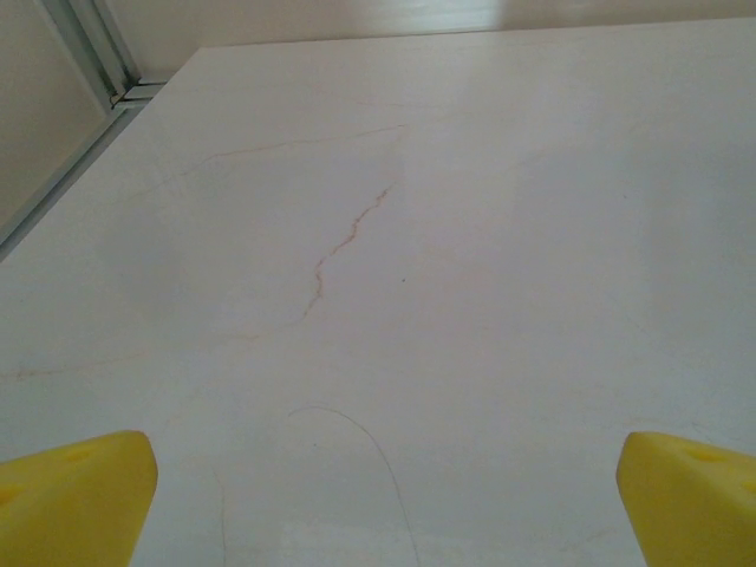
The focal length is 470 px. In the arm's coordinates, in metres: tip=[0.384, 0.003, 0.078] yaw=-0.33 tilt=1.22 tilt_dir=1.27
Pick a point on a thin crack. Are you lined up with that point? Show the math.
Thin crack: pixel (350, 238)
Going straight down, the gripper lands at: (403, 548)
Error right in the picture ≈ -0.023 m
Error up in the picture ≈ 0.142 m
Picture right, in the arm's axes = (cos(yaw), sin(yaw)) = (cos(-0.33), sin(-0.33)) = (0.946, -0.324)
Picture up, in the arm's axes = (-sin(yaw), cos(yaw)) = (0.324, 0.946)
Move = error right × picture right + error up × picture up = -0.023 × (0.946, -0.324) + 0.142 × (0.324, 0.946) = (0.024, 0.142) m
Target = tip + move = (0.384, 0.003) + (0.024, 0.142) = (0.408, 0.145) m
Length of the move = √(0.024² + 0.142²) = 0.144 m
Lined up (within 0.02 m)? 0.144 ≥ 0.02, so no
